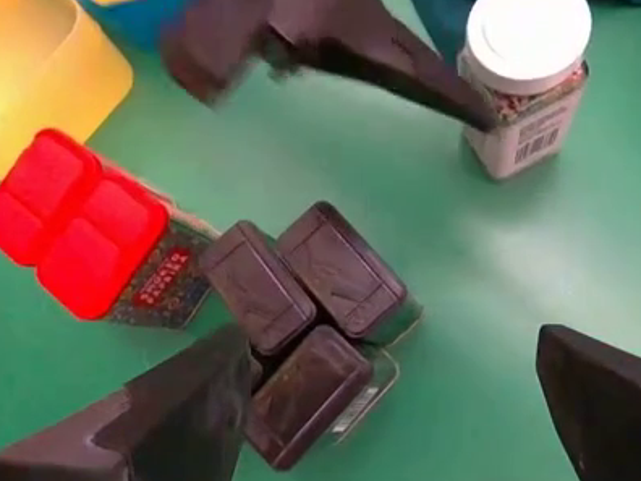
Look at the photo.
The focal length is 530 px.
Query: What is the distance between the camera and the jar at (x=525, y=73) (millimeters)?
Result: about 192 mm
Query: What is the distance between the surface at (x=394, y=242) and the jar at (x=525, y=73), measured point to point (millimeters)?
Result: about 131 mm
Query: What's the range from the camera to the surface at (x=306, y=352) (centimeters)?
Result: about 21.6 cm
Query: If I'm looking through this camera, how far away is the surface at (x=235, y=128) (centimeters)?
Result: about 34.8 cm
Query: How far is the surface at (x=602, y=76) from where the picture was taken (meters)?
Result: about 0.290 m
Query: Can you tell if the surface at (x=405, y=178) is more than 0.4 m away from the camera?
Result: nope
